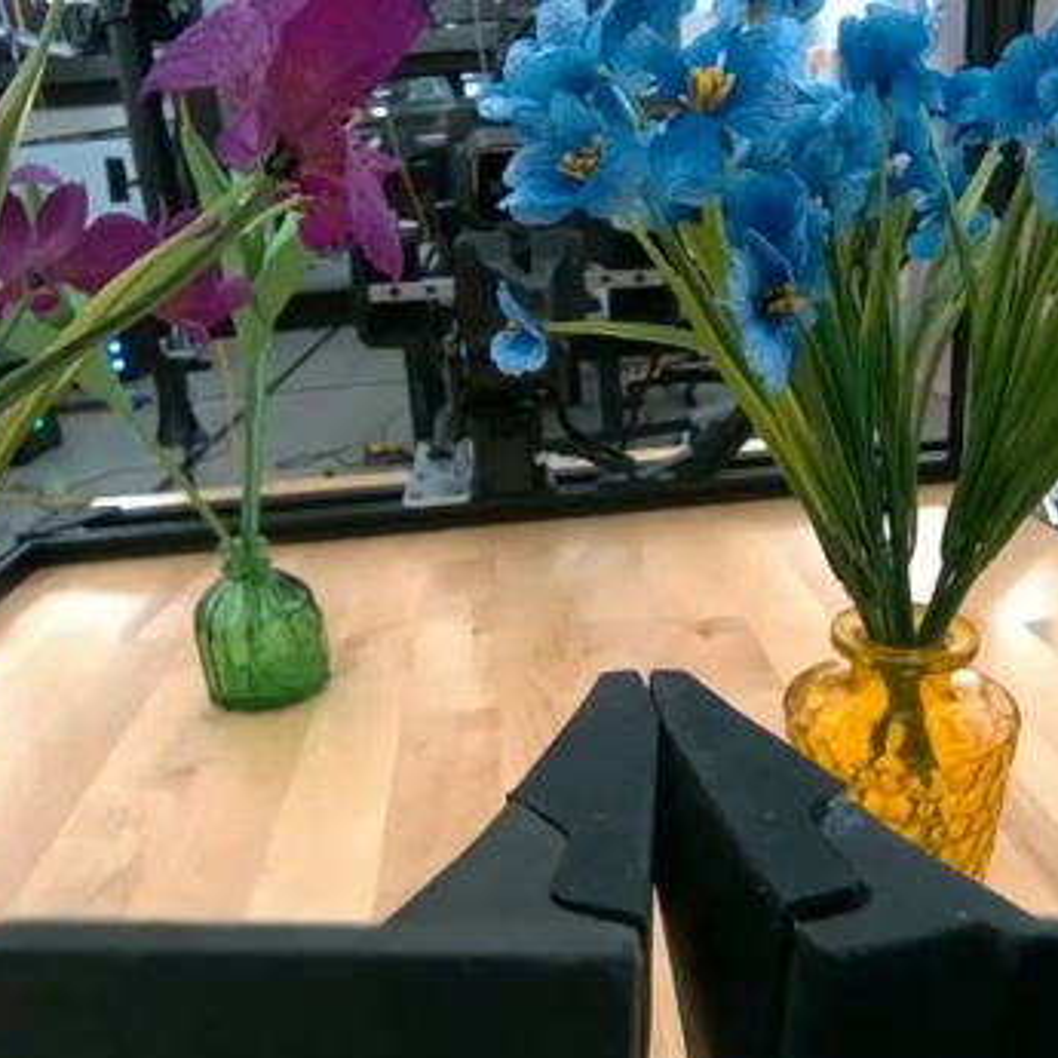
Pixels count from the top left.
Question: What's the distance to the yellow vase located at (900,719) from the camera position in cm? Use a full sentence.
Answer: Along the camera's viewing axis, the yellow vase located at (900,719) is 30.5 centimeters out.

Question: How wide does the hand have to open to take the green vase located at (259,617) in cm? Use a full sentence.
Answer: The width across the green vase located at (259,617) works out to 6.3 centimeters.

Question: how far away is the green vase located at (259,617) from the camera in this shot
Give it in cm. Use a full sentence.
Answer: From where the picture was taken, the green vase located at (259,617) is about 50.5 centimeters away.

